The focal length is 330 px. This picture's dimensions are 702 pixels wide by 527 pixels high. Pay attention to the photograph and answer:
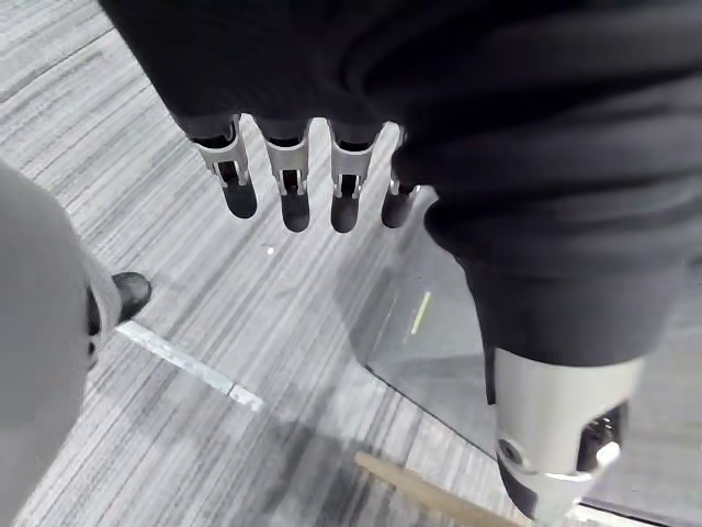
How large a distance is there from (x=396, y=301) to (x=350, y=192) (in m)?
0.540

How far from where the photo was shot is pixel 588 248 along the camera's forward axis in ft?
0.149

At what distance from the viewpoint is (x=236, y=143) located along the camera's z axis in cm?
12.7

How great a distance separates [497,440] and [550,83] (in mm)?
73

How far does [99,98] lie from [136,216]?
0.218 meters

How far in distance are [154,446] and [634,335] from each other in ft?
1.919

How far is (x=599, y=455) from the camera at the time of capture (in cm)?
6.4

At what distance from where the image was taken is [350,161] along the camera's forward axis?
135 mm

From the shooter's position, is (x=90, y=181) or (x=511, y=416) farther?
(x=90, y=181)

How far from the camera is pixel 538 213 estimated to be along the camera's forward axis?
0.047 meters

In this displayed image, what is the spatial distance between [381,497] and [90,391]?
0.480 meters

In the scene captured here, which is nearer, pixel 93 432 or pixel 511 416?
pixel 511 416

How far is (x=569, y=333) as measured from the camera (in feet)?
0.174

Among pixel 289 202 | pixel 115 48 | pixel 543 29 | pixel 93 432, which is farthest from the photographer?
pixel 115 48

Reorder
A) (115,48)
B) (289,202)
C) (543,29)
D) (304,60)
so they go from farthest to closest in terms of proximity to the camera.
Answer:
(115,48) > (289,202) > (304,60) > (543,29)

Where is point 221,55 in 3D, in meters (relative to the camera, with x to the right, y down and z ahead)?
(-0.026, -0.041, 0.062)

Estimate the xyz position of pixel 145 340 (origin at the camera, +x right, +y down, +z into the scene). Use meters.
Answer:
(-0.322, 0.101, 0.499)

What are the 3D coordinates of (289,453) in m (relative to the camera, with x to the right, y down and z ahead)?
(-0.114, 0.290, 0.535)

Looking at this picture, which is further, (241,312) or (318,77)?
(241,312)

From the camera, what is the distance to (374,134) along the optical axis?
0.112 metres

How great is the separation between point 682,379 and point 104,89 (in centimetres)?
86.3

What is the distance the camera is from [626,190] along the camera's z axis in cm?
4.3

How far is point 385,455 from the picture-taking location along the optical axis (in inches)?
23.43
